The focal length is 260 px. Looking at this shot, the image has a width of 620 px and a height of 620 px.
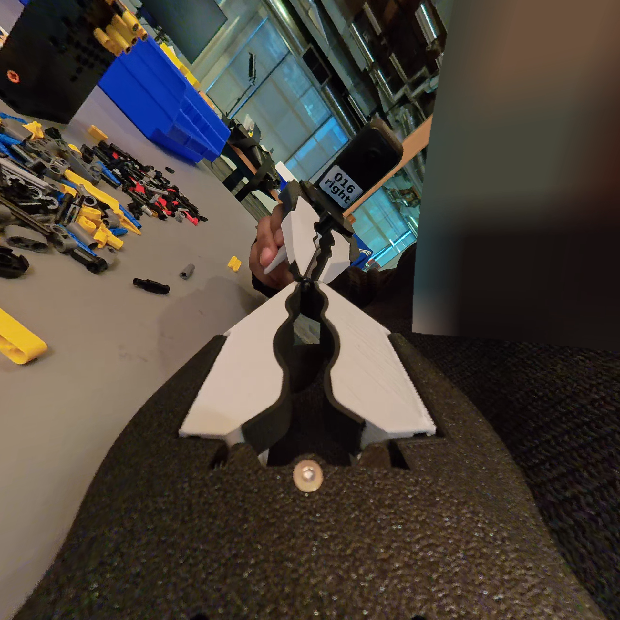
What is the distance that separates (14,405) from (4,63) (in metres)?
0.256

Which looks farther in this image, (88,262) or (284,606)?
(88,262)

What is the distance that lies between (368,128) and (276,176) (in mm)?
1662

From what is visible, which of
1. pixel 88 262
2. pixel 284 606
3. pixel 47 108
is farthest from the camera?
pixel 47 108

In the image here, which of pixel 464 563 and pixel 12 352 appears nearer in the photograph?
pixel 464 563

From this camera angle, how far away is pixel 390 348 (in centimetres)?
8.9

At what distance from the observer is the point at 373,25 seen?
3352 millimetres

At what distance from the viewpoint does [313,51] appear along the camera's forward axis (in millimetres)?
4646

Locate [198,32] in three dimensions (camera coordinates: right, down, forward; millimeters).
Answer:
(-1839, -4583, 4300)

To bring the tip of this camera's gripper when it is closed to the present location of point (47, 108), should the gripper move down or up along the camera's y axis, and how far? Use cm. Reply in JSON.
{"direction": "up", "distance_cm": 15.2}

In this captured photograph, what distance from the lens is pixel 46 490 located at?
0.084m

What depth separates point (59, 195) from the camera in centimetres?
17.1

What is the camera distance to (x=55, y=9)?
0.576 feet

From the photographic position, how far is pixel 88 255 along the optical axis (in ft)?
0.501

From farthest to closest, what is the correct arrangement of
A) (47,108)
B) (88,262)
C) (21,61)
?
(47,108) > (21,61) > (88,262)

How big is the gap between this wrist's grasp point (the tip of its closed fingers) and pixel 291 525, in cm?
11.9

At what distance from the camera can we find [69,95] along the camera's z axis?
223 millimetres

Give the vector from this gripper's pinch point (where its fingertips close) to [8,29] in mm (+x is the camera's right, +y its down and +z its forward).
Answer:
(-322, -284, 125)

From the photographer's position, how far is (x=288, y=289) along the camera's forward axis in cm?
12.4

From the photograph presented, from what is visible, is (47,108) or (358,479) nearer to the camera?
(358,479)

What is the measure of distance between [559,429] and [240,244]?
0.432 metres

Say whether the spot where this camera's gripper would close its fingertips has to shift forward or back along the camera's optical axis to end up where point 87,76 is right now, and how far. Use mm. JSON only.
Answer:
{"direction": "forward", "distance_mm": 67}

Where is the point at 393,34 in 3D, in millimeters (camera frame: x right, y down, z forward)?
(1069, -3542, 3343)

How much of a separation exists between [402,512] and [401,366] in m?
0.042

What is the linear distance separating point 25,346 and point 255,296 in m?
0.251

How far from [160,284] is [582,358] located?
261 millimetres

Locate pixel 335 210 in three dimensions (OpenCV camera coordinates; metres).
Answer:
(0.027, -0.104, 0.273)
